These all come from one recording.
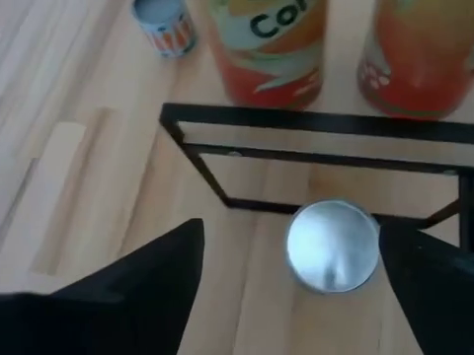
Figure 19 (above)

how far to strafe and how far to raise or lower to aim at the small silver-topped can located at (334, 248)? Right: 3.6 cm, down: 6.6 cm.
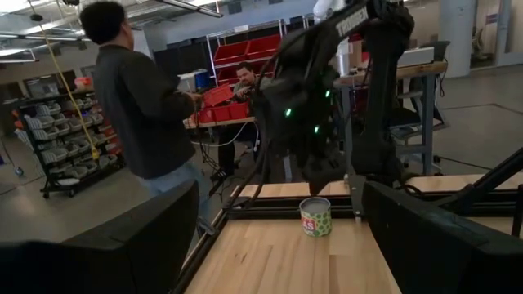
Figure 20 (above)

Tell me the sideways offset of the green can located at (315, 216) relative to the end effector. Right: 9.4 cm.
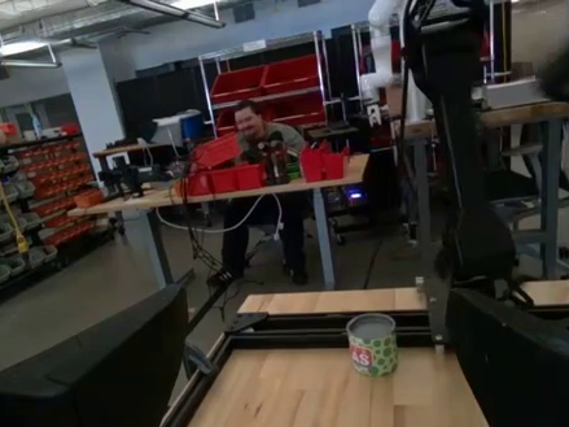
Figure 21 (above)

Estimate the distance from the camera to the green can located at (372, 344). 53.1 cm.
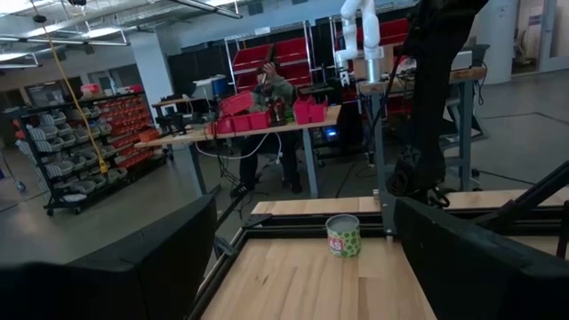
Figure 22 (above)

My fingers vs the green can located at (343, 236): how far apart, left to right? Right: 9.4 cm.
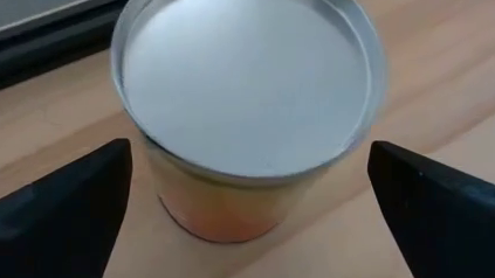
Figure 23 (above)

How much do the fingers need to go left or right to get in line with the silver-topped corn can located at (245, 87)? Left: 0.5 cm.
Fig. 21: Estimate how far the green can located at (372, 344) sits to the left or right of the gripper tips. Right: 9.4 cm.
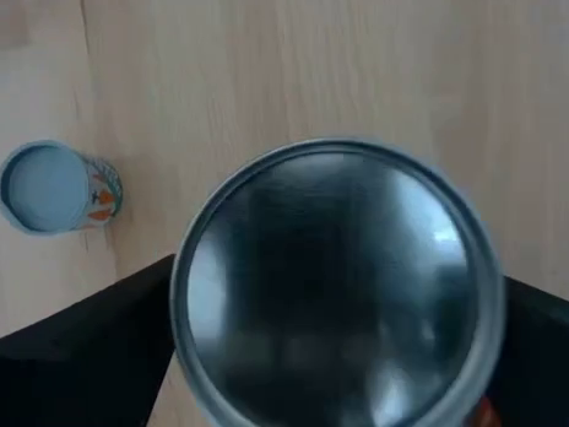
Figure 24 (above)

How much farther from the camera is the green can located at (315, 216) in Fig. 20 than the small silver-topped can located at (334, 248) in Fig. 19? 30.7 cm.
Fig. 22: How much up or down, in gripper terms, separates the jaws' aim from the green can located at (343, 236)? Down: 25.3 cm.
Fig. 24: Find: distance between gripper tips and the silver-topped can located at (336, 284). 2.5 cm.
